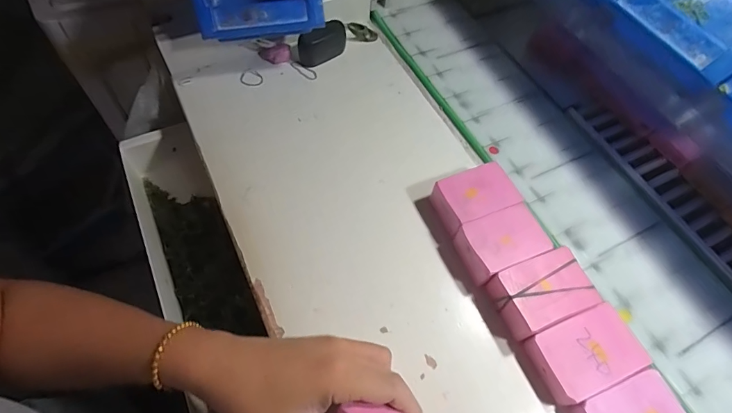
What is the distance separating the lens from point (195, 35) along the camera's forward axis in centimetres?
44.1

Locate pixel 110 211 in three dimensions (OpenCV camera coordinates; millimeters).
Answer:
(-683, 14, 1076)

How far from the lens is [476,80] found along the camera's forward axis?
18.68 inches

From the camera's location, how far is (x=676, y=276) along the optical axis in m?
0.36

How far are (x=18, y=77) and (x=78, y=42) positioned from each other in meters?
0.51

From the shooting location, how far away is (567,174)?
414 mm

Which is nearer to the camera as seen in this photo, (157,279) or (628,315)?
(628,315)

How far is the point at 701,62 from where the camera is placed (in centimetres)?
30.6

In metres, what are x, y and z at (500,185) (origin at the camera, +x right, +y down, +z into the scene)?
(0.124, -0.019, 0.372)

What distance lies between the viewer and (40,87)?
39.85 inches

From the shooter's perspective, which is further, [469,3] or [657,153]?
[469,3]

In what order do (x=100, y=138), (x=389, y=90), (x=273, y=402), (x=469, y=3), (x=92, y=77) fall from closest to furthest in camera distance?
(x=273, y=402), (x=389, y=90), (x=469, y=3), (x=92, y=77), (x=100, y=138)

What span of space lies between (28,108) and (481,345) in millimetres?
1264

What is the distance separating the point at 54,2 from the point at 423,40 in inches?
23.26

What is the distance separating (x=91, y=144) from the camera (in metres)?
1.12

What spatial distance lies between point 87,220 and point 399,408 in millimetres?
1130

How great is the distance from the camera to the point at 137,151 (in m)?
0.48

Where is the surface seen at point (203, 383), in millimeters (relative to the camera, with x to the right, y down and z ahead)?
(-101, 109, 249)

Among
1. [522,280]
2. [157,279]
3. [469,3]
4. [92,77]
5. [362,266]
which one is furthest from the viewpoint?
[92,77]

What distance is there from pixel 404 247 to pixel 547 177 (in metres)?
0.17

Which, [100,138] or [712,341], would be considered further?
[100,138]

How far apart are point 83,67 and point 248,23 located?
431 millimetres

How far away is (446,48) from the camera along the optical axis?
0.50 meters
